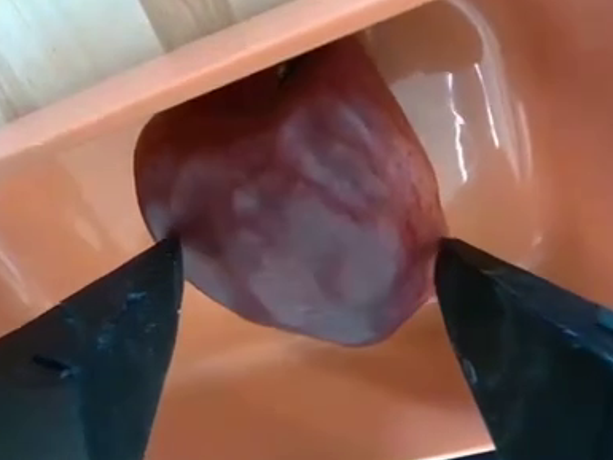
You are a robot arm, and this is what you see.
Query: For the red fruit at x=293, y=206, the stationary target, which direction must the orange bin at x=531, y=102 be moved horizontally in the image?
Result: Left
Query: Relative to the orange bin at x=531, y=102, is the red fruit at x=293, y=206 up or down in the image?
Result: Down
